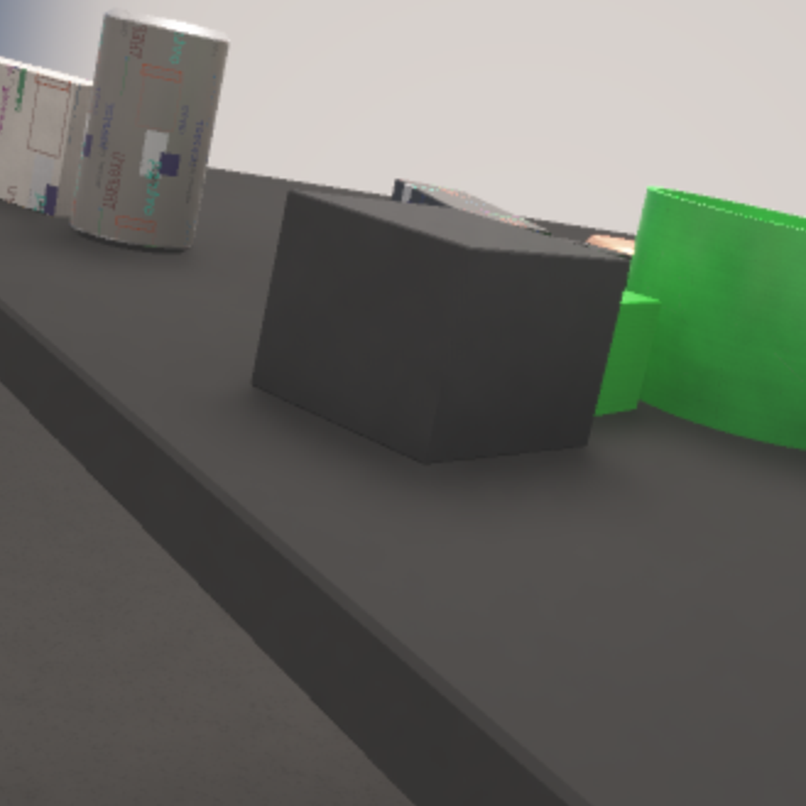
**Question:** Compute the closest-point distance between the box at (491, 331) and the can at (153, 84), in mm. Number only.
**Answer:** 225

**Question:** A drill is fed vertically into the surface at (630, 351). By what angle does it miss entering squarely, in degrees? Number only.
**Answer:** 90

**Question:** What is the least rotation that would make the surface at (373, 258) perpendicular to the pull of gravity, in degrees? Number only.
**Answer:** 90

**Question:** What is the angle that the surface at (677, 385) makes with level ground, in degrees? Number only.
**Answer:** 78

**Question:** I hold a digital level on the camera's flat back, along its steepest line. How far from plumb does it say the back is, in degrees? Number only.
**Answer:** 13

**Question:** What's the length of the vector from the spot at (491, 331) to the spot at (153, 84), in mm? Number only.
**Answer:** 334

